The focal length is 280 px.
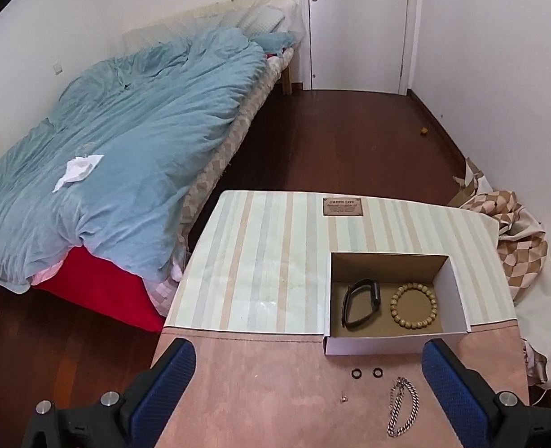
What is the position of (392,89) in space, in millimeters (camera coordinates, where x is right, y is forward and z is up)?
(1000, 2120, 1254)

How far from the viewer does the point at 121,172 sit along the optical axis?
44.6 cm

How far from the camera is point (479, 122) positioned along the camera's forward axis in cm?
105.2

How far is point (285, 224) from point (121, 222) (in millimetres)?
294

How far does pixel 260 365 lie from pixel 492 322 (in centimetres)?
36.1

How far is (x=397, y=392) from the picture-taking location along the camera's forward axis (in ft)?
0.905

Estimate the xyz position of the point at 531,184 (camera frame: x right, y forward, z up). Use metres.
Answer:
(0.942, 0.692, 0.192)

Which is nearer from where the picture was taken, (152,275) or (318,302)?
(318,302)

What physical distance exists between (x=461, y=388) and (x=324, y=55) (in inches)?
97.74

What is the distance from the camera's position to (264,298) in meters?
0.400

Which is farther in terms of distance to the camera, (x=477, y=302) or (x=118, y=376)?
(x=118, y=376)

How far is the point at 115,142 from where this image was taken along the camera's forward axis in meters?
0.501

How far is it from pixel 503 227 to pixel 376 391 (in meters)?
0.751

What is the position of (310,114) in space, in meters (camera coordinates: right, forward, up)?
(0.234, 1.879, 0.799)

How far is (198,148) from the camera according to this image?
0.578 meters

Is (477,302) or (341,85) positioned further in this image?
(341,85)

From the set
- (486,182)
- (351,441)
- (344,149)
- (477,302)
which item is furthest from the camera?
(344,149)

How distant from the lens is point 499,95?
2.735 ft

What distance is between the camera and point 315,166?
1.406m

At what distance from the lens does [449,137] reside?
4.653 feet

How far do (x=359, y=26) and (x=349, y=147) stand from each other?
1.240 metres

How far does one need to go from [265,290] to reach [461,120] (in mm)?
1538

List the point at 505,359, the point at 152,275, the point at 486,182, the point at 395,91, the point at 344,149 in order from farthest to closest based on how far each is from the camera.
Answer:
the point at 395,91
the point at 344,149
the point at 486,182
the point at 152,275
the point at 505,359
